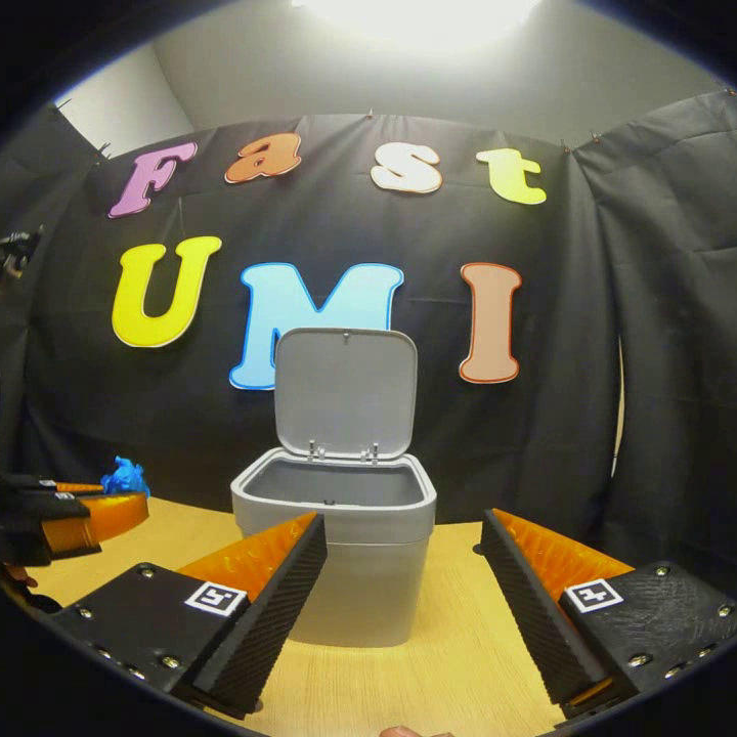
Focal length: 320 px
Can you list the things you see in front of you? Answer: I can see a grey bin with its lid open, a wooden-looking table, a black curtain with colourful letters on it, a crumpled blue item, and black and orange gripper fingers.
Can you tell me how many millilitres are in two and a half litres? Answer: There are 2,500 millilitres in two and a half litres.
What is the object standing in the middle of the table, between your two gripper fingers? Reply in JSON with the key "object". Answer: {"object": "bin"}
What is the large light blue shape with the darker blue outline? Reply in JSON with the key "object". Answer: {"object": "letter M"}
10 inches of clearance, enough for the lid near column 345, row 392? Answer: Yes
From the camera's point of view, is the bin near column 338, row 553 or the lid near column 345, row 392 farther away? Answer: The lid
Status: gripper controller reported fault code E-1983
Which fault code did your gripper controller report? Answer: Your gripper controller reported fault code E-1983.
